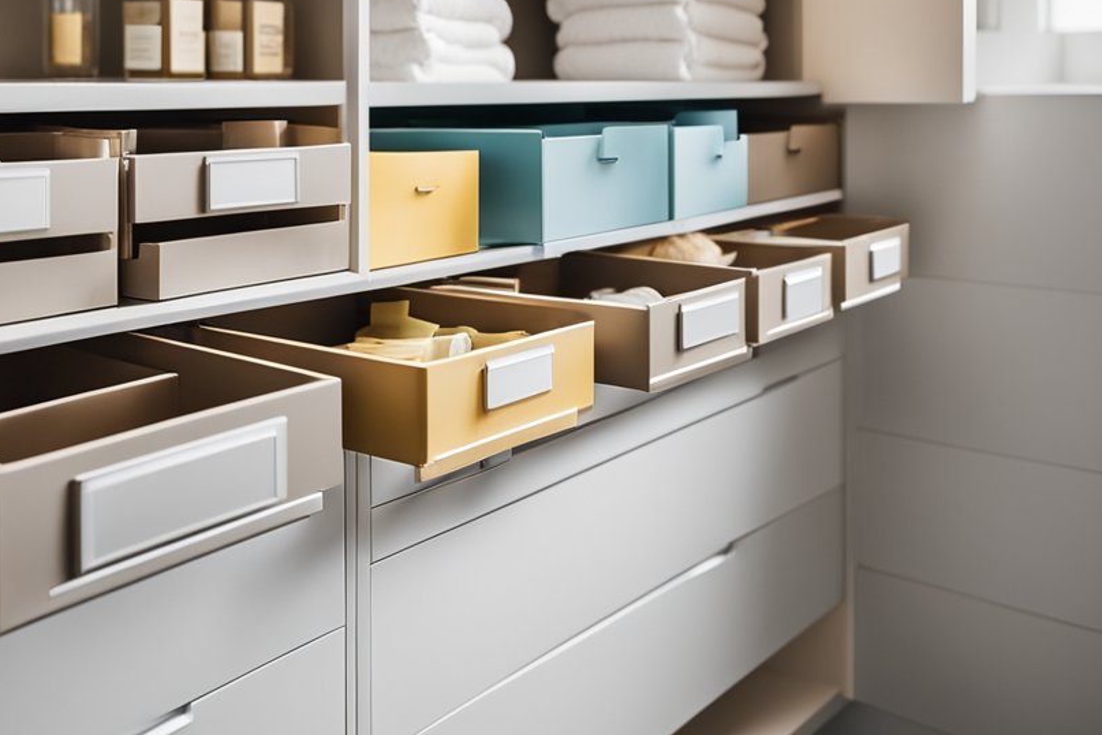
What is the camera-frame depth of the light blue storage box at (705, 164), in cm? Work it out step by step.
Edges: (709, 109), (709, 214)
Real span parallel to the image plane ≈ 14.9 cm
Apparent span = 214 - 109 = 105 px
Focal length ≈ 1250 px
Distance from the camera = focal length · real span / apparent span = 1250 · 14.9 / 105 = 177.4 cm
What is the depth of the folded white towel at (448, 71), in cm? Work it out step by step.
Edges: (370, 71), (509, 72)
Real span parallel to the image plane ≈ 17.8 cm
Apparent span = √((509 - 370)² + (72 - 71)²) = 139 px
Distance from the camera = focal length · real span / apparent span = 1250 · 17.8 / 139 = 160.1 cm
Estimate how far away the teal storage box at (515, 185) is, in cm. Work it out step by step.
Edges: (371, 150), (670, 142)
Real span parallel to the image plane ≈ 35.9 cm
Apparent span = √((670 - 371)² + (150 - 142)²) = 299 px
Distance from the camera = focal length · real span / apparent span = 1250 · 35.9 / 299 = 150.1 cm
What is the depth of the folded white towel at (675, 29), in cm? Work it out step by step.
Edges: (558, 25), (764, 26)
Real span parallel to the image plane ≈ 32.4 cm
Apparent span = √((764 - 558)² + (26 - 25)²) = 206 px
Distance from the camera = focal length · real span / apparent span = 1250 · 32.4 / 206 = 196.6 cm
